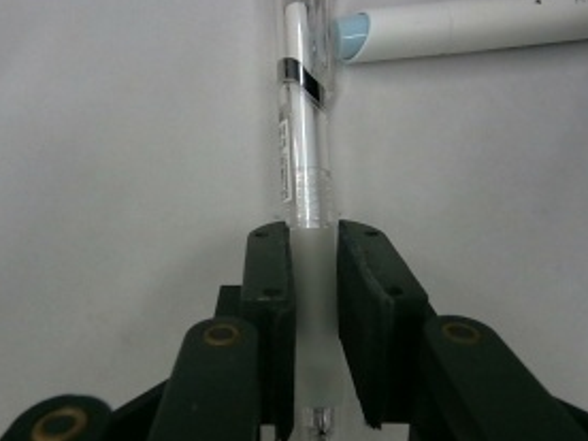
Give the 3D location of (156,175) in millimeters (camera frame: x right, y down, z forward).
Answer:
(-35, -11, 117)

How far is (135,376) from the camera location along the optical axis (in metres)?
0.11

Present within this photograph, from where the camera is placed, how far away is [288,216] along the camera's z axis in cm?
9.8

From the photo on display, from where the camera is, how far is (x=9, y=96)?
119 mm

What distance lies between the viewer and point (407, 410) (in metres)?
0.08

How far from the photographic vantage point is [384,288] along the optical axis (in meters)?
0.07

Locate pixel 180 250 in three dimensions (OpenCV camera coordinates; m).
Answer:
(-0.028, 0.007, 0.113)

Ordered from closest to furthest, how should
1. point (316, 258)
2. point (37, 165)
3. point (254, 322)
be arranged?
1. point (254, 322)
2. point (316, 258)
3. point (37, 165)

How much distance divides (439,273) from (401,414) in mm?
48

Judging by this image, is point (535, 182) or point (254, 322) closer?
point (254, 322)

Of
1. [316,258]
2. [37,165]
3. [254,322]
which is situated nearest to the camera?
[254,322]

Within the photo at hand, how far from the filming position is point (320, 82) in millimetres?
120

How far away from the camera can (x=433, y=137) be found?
0.12 m

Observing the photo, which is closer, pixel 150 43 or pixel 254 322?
pixel 254 322

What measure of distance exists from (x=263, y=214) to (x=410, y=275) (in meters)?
0.05

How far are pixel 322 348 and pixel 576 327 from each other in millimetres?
68

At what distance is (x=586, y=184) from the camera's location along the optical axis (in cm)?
12.4

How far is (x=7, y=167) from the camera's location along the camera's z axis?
11.5 centimetres

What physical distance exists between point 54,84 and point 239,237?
6.5cm

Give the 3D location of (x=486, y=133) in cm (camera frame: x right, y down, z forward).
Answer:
(5.1, -2.3, 12.6)
